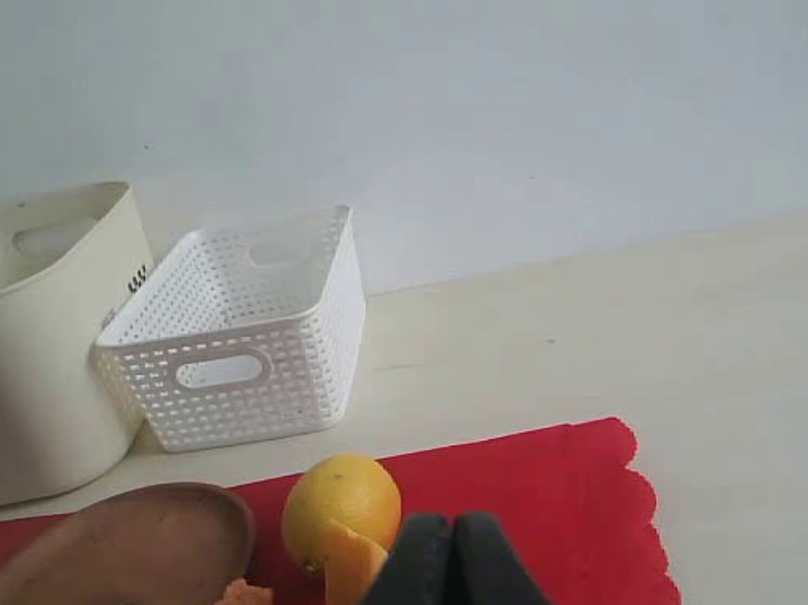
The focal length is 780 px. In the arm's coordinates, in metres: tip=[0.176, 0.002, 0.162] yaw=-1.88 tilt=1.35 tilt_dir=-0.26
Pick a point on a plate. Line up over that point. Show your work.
Plate: pixel (99, 589)
Spot straight below the gripper: below the picture
Error right in the picture ≈ -0.221 m
Error up in the picture ≈ 0.197 m
Picture right, in the arm's axes = (cos(yaw), sin(yaw)) = (cos(-1.88), sin(-1.88)) = (-0.304, -0.953)
Picture up, in the arm's axes = (-sin(yaw), cos(yaw)) = (0.953, -0.304)
Move = error right · picture right + error up · picture up = -0.221 · (-0.304, -0.953) + 0.197 · (0.953, -0.304) = (0.255, 0.151) m
Goal = tip + move = (0.176, 0.002) + (0.255, 0.151) = (0.431, 0.153) m
Distance to move = √(0.255² + 0.151²) = 0.296 m
Lined up before moving (within 0.02 m)? 0.296 ≥ 0.02, so no
